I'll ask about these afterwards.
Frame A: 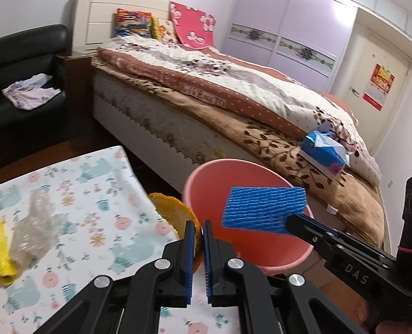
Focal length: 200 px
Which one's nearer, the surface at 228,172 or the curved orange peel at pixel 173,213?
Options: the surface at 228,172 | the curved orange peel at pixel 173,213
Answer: the curved orange peel at pixel 173,213
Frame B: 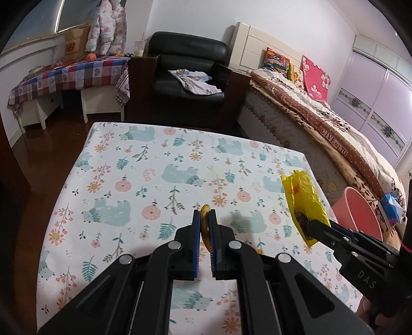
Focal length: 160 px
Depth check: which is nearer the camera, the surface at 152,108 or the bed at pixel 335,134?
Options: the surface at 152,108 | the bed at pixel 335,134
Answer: the bed at pixel 335,134
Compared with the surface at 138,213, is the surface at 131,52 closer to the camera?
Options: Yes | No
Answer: No
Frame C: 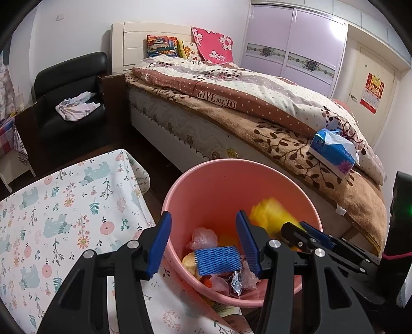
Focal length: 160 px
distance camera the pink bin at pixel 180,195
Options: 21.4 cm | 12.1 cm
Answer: 21.4 cm
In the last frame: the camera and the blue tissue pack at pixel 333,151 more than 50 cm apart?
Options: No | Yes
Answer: No
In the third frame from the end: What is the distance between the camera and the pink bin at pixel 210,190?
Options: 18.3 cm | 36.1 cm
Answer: 36.1 cm
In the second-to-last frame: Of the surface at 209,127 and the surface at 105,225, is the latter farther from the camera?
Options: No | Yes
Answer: No
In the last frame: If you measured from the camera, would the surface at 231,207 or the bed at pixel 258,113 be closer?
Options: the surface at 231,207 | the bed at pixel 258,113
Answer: the surface at 231,207
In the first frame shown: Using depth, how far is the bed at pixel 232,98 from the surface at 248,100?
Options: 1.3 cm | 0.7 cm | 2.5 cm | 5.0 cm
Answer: 5.0 cm
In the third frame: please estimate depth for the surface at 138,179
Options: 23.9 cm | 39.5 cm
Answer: 39.5 cm
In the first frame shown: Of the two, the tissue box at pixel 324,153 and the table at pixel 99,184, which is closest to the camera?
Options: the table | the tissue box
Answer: the table
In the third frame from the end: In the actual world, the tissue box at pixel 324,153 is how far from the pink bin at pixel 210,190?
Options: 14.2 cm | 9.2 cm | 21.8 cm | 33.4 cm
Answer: 33.4 cm
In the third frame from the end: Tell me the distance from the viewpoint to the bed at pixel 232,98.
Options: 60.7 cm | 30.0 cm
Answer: 60.7 cm
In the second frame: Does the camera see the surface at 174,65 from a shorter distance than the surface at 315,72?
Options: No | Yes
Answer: Yes
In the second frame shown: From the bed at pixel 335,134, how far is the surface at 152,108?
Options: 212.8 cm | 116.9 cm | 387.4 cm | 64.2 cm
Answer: 116.9 cm
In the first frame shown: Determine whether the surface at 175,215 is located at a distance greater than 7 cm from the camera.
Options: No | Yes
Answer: Yes
